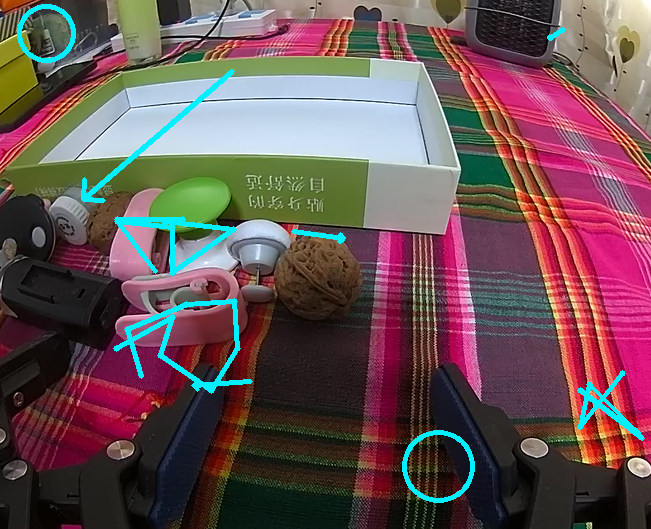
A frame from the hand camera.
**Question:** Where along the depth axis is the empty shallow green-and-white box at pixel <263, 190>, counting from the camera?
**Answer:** approx. 16.2 cm

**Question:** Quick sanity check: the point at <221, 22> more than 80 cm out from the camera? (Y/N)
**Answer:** N

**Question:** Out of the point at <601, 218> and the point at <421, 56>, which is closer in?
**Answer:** the point at <601, 218>

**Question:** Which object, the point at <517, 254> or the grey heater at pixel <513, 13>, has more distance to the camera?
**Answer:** the grey heater at pixel <513, 13>

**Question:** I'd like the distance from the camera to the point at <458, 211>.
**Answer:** approx. 18.4 cm

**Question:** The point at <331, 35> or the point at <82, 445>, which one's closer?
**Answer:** the point at <82, 445>

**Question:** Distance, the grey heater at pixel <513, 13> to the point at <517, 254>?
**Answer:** approx. 37.6 cm

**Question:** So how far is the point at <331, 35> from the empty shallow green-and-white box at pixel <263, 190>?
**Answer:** approx. 38.3 cm

